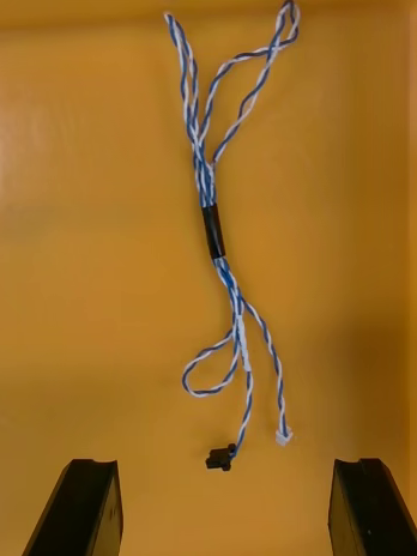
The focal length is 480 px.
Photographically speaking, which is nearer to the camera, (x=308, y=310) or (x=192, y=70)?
(x=192, y=70)

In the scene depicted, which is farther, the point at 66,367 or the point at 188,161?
the point at 66,367

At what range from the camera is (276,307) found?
184 millimetres

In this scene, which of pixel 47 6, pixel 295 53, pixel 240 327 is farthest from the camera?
pixel 240 327

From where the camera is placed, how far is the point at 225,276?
17.7cm

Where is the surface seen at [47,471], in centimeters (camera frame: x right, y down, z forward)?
(-6.6, 7.9, 20.2)

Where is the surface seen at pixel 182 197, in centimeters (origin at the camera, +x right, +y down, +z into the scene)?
(-0.9, -3.0, 17.3)

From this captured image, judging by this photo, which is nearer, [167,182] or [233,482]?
[167,182]

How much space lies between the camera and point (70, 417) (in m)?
0.20

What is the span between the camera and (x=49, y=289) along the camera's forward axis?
18.1 cm

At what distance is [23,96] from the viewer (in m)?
0.16

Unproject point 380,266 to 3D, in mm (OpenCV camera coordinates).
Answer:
(66, -4, 180)

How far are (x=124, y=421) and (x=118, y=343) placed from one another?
3.4 cm

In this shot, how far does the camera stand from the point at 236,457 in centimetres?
20.2

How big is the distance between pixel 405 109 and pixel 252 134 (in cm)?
5.7

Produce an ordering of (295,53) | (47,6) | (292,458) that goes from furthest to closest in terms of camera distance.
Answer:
(292,458)
(295,53)
(47,6)

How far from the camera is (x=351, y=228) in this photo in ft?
0.58

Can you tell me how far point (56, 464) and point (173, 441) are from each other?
0.05m

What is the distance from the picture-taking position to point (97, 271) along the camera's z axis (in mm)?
179

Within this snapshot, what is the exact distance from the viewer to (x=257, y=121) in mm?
166

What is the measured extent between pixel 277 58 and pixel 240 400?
13.2 cm

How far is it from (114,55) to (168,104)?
0.03 meters

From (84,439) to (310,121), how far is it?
153 mm
